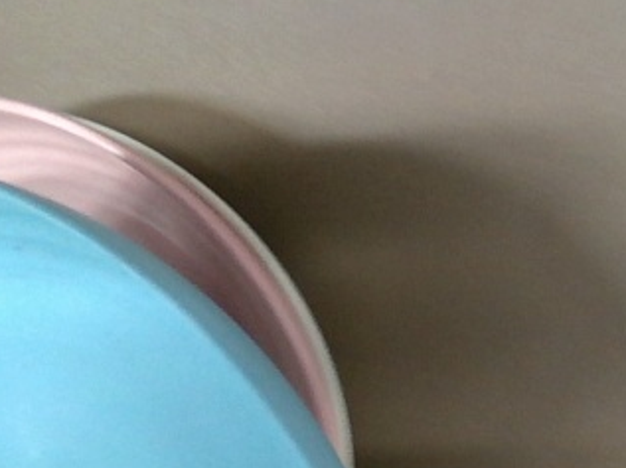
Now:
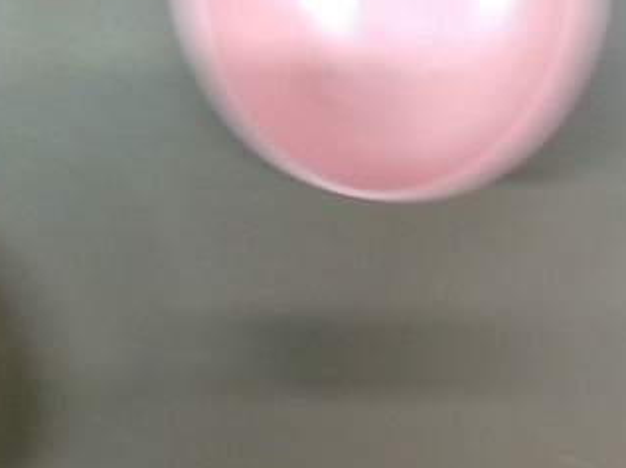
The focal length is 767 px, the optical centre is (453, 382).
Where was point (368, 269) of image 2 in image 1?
out of view
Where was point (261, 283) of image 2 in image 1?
out of view
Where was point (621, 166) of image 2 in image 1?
out of view
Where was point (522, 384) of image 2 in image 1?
out of view
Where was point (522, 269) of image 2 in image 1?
out of view
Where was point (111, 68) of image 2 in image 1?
out of view
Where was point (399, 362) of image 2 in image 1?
out of view
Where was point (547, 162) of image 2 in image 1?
out of view
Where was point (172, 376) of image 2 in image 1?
out of view
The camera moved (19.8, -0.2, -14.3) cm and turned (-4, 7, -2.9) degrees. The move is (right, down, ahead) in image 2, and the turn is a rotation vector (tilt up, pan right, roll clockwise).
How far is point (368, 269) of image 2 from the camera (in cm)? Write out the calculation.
In image 1: out of view, so can't triangulate
Depth ≈ 33.2 cm
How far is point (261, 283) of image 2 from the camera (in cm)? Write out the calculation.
In image 1: out of view, so can't triangulate
Depth ≈ 34.1 cm
